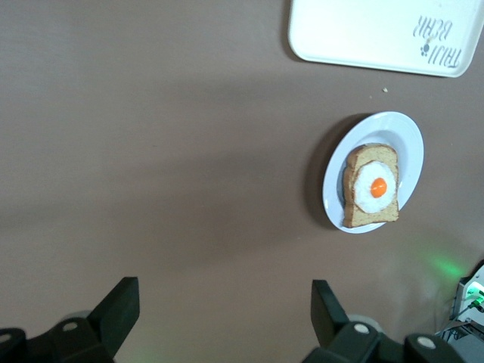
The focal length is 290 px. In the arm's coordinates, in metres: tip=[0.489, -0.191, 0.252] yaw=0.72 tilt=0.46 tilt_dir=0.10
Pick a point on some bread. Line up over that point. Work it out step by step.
Bread: pixel (368, 153)
Spot straight below the gripper: (163, 171)
Offset right in the picture ~ 0.333 m
Offset up in the picture ~ -0.007 m (as if seen from straight overhead; perspective puts the point's pixel above the landing spot)
Picture right, in the arm's axes = (cos(yaw), sin(yaw)) = (cos(0.72), sin(0.72)) = (0.752, 0.659)
Picture up, in the arm's axes = (-sin(yaw), cos(yaw)) = (-0.659, 0.752)
Move = offset right * picture right + offset up * picture up = 0.333 * (0.752, 0.659) + (-0.007) * (-0.659, 0.752) = (0.255, 0.214) m
Target = tip + move = (0.489, -0.191) + (0.255, 0.214) = (0.744, 0.023) m
Length of the move = sqrt(0.255**2 + 0.214**2) = 0.333 m
Already lined up (within 0.02 m)? 0.333 >= 0.02, so no
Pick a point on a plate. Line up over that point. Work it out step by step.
Plate: pixel (394, 128)
Spot straight below the gripper: (163, 171)
Offset right in the picture ~ 0.374 m
Offset up in the picture ~ 0.031 m
Picture right, in the arm's axes = (cos(yaw), sin(yaw)) = (cos(0.72), sin(0.72)) = (0.752, 0.659)
Picture up, in the arm's axes = (-sin(yaw), cos(yaw)) = (-0.659, 0.752)
Move = offset right * picture right + offset up * picture up = 0.374 * (0.752, 0.659) + 0.031 * (-0.659, 0.752) = (0.261, 0.270) m
Target = tip + move = (0.489, -0.191) + (0.261, 0.270) = (0.750, 0.079) m
Length of the move = sqrt(0.261**2 + 0.270**2) = 0.376 m
Already lined up (within 0.02 m)? 0.376 >= 0.02, so no
